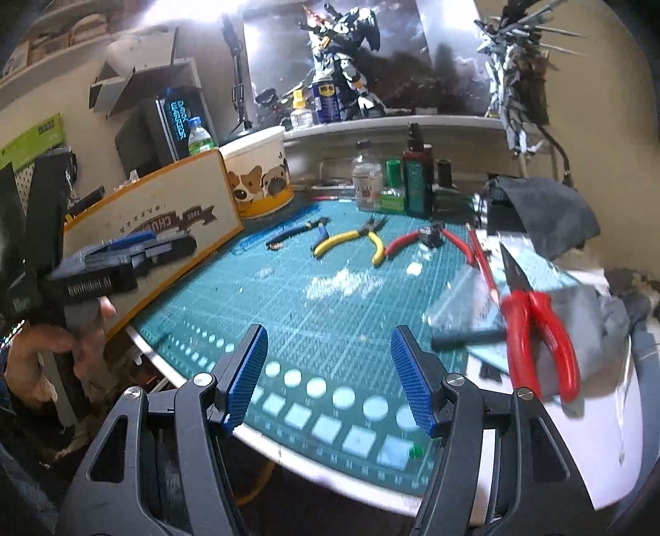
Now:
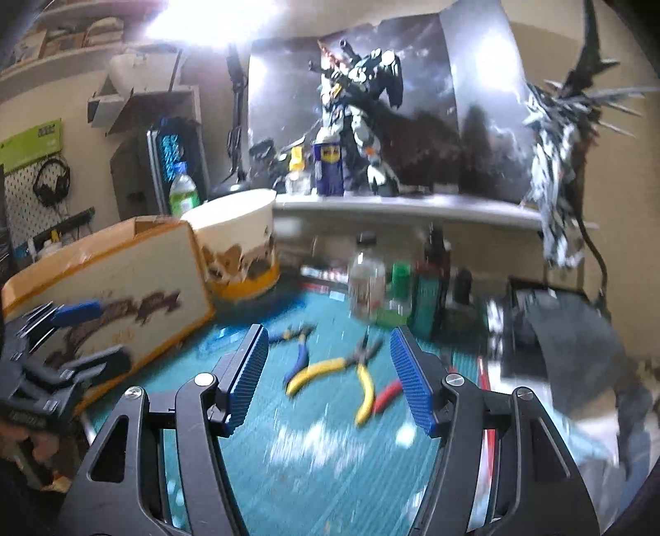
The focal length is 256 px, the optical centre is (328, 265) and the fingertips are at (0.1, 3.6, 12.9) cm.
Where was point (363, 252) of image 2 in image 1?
[361, 154]
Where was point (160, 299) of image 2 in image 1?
[198, 212]
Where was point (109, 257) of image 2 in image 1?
[150, 181]
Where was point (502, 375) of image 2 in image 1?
[488, 235]
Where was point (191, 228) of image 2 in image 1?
[220, 153]
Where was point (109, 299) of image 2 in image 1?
[155, 214]
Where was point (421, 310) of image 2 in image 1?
[413, 192]
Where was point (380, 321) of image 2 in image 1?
[383, 209]
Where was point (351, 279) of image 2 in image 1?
[354, 179]
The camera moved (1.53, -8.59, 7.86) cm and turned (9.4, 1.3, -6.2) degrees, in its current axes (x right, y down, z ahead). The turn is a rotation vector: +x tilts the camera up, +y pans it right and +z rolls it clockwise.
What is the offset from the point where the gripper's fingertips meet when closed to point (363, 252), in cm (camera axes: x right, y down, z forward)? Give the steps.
Same point in image 1: (361, 154)
Lens distortion: too large to triangulate
Depth by eye ≈ 30.9 cm
Right of the camera ≈ 4.3 cm
Down from the camera ≈ -1.7 cm
Offset = (right, down, depth) − fingertips = (4.3, -1.7, 30.9) − (0.1, 3.6, 12.9) = (4.2, -5.3, 18.0) cm
If I closed now, would that point be between the fingertips? no
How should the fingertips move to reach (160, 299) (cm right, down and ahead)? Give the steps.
Same point in image 1: (198, 212)
Lens distortion: too large to triangulate
Depth by eye ≈ 26.9 cm
Right of the camera ≈ -21.1 cm
Down from the camera ≈ 4.2 cm
Offset = (right, down, depth) − fingertips = (-21.1, 4.2, 26.9) − (0.1, 3.6, 12.9) = (-21.2, 0.6, 14.0) cm
If I closed now, would that point be between the fingertips? no
